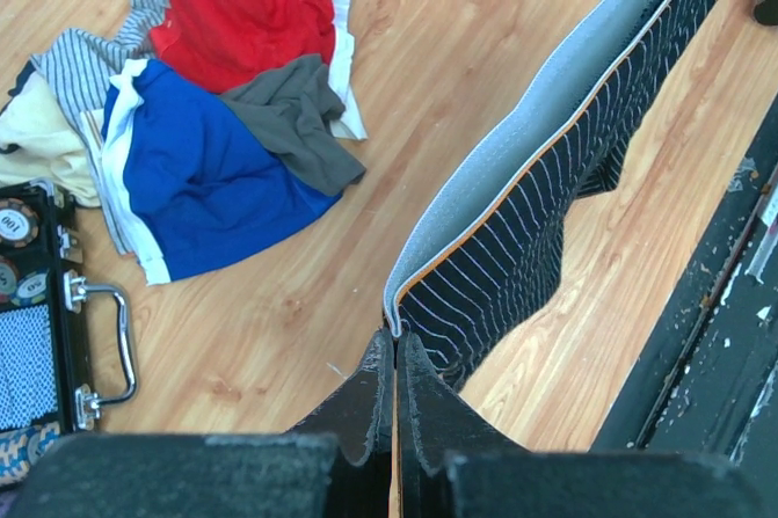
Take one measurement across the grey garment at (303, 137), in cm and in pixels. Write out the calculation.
Real span ≈ 11.7 cm
Endpoints: (267, 71), (335, 194)
Span in the image = √((335 - 267)² + (194 - 71)²) = 141 px
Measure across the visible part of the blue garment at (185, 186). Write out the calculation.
Real span ≈ 14.0 cm
Endpoints: (134, 251), (239, 120)
Span in the image = √((239 - 134)² + (251 - 120)²) = 168 px
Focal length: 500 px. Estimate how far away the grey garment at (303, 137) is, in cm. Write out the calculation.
Distance = focal length · real span / span in the image = 500 · 11.7 / 141 = 41.5 cm
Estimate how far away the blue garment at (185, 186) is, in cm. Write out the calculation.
Distance = focal length · real span / span in the image = 500 · 14.0 / 168 = 41.7 cm
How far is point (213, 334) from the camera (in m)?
0.432
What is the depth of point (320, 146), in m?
0.414
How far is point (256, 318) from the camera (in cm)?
43.5
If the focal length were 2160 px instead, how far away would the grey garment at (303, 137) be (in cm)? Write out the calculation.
Distance = focal length · real span / span in the image = 2160 · 11.7 / 141 = 179.2 cm
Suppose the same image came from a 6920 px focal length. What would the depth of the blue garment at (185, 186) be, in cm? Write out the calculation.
Distance = focal length · real span / span in the image = 6920 · 14.0 / 168 = 576.7 cm
